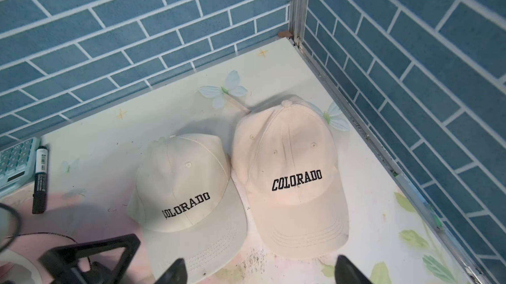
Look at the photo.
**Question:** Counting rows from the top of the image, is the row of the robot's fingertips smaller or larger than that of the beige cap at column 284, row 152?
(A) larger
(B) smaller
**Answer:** (A)

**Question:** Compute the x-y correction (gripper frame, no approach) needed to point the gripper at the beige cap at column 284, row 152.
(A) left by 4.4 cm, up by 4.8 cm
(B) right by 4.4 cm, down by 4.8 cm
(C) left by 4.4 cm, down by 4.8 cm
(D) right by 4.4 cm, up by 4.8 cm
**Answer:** (B)

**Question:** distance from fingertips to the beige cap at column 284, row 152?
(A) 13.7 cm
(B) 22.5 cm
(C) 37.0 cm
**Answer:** (B)

